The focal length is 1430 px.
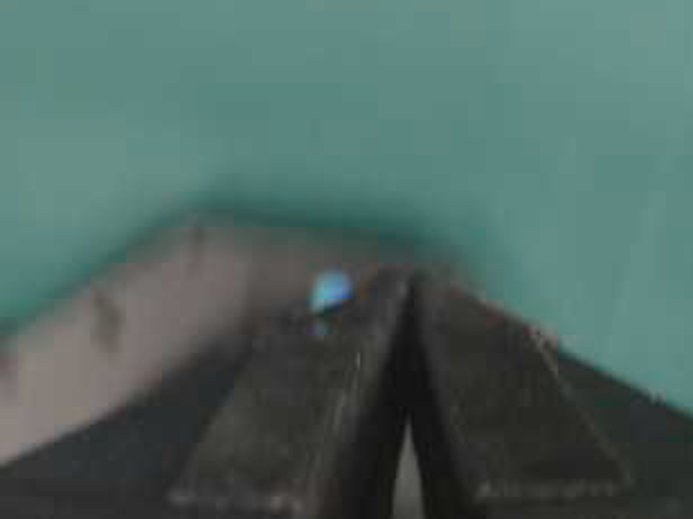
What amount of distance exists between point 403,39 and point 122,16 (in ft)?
0.28

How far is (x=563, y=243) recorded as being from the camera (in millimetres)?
470

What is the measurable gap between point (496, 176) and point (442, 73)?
0.126ft

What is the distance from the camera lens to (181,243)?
0.47 metres

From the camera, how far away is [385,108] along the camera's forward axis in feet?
1.49

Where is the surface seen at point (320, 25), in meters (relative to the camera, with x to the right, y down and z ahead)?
(-0.008, -0.073, 0.444)

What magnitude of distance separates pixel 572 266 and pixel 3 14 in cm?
19.8

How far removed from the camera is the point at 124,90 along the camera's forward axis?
451 mm

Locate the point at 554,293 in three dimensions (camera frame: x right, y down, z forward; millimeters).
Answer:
(69, 11, 475)

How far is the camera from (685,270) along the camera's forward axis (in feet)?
1.55

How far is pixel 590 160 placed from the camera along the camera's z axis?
0.46 m

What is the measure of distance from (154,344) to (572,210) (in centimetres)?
14.5

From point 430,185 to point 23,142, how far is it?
0.13 metres

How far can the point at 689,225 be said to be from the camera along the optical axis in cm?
46.9

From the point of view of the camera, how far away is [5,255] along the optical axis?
1.537ft

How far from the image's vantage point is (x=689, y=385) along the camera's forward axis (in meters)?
0.48

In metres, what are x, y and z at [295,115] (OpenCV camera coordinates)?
(-0.016, -0.046, 0.454)
